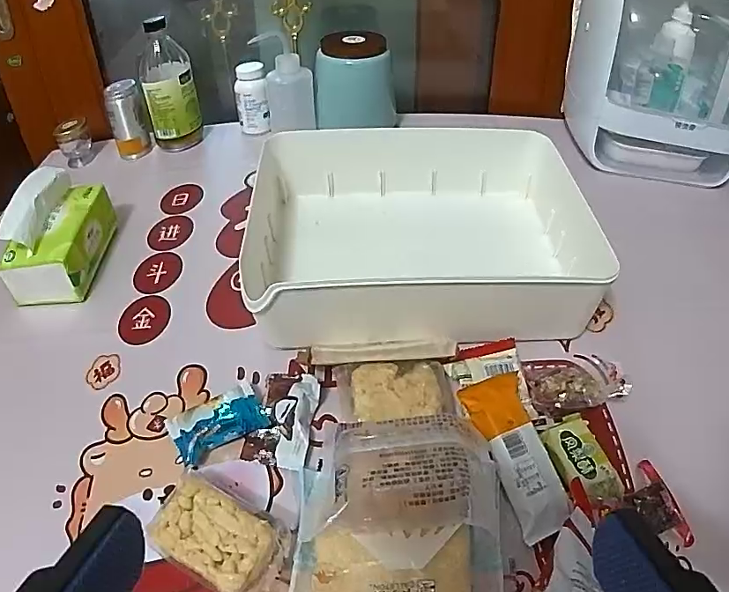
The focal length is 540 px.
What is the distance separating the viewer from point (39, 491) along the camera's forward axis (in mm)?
375

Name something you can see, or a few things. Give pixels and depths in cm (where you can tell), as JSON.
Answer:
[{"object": "large clear cracker bag", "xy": [397, 538]}, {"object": "orange-topped stick pack", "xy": [508, 441], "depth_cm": 37.4}, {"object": "teal canister", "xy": [358, 80], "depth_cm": 66.7}, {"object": "blue packet", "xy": [226, 419], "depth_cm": 40.0}, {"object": "green tissue box", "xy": [58, 243], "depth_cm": 49.8}, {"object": "empty white plastic bin", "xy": [428, 292], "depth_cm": 41.9}]

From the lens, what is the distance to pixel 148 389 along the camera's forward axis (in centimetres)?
44.9

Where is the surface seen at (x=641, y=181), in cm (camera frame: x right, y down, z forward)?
(38.8, -17.1, 68.6)

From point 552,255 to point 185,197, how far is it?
44.4 cm

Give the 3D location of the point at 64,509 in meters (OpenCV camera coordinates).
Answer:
(-0.243, 0.165, 0.364)

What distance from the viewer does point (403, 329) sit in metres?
0.453

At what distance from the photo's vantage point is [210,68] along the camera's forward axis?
77.5cm

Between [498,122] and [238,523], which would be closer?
[238,523]

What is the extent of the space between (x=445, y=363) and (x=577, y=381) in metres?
0.112

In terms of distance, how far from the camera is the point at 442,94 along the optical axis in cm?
82.9

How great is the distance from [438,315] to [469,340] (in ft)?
0.156

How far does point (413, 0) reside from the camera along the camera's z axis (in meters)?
0.717

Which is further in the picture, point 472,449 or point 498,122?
point 498,122

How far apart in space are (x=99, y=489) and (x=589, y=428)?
40.6 centimetres

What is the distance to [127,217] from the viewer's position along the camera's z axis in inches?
24.91

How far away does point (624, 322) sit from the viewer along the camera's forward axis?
19.60 inches

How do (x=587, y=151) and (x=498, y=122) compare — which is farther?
(x=498, y=122)
